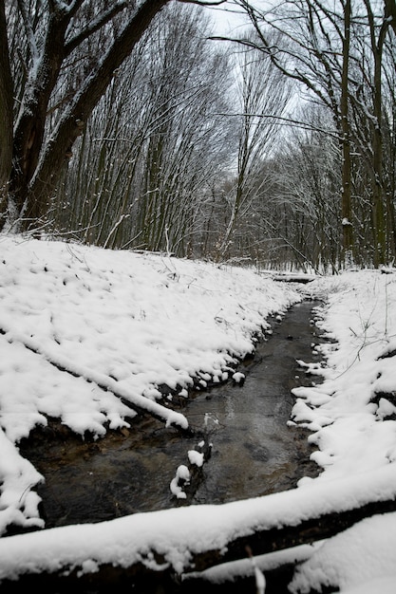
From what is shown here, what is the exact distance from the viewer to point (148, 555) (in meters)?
0.95

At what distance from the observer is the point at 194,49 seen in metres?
10.2

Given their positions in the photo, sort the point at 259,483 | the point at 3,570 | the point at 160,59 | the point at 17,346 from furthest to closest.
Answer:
1. the point at 160,59
2. the point at 17,346
3. the point at 259,483
4. the point at 3,570

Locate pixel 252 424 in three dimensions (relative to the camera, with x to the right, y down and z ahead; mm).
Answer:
(457, 1079, 2762)

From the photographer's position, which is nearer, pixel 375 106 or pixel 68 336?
pixel 68 336

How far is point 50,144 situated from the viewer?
5.14 metres

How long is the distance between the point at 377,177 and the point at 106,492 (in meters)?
11.9

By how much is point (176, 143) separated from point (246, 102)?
3.11 metres

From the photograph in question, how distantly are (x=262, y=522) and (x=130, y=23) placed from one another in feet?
20.6

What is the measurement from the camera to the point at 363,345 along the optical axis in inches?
142

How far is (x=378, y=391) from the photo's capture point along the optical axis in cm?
268

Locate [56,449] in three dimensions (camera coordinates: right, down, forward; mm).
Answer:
(-903, 973, 2086)

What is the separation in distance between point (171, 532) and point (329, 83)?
14.6 metres

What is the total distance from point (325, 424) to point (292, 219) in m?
26.8

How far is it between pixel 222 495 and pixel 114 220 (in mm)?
11099

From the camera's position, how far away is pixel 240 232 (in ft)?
69.3

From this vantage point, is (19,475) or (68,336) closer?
(19,475)

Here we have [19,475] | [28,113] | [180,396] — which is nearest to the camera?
[19,475]

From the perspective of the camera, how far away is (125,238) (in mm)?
18531

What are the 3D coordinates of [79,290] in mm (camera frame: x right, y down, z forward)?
(-1386, -72, 3816)

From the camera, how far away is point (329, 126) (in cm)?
1631

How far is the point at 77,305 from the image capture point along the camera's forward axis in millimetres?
3543

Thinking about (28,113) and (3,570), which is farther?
(28,113)
